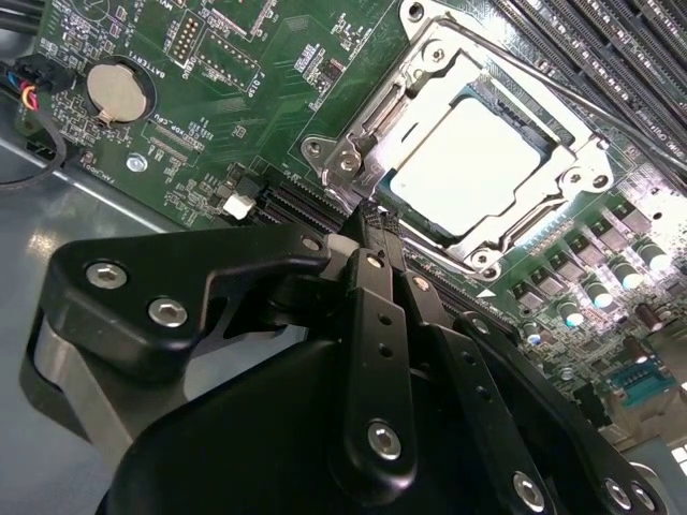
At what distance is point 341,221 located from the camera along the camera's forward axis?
17.4 centimetres

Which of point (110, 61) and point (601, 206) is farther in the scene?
point (601, 206)

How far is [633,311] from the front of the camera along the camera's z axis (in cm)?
19.7

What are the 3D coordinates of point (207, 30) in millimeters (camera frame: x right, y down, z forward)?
(-43, -73, 137)

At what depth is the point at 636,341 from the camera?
0.204m

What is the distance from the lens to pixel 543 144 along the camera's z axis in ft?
0.493

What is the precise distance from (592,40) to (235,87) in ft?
0.383

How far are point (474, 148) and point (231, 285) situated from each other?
10.0 cm

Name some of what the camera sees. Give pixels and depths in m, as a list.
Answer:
- cpu cover (425, 82): 0.138 m

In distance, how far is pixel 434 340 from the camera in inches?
3.83

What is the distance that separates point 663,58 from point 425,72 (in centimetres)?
7.6

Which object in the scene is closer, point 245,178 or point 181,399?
point 181,399

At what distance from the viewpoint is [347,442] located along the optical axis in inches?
2.37

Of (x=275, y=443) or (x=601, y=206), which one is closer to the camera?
(x=275, y=443)

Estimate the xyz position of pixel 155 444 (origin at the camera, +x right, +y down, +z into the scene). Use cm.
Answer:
(-2.4, 2.5, 5.5)

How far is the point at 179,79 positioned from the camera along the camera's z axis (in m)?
0.146

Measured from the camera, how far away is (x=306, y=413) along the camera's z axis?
70 mm

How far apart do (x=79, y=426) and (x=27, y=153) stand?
5.01 inches
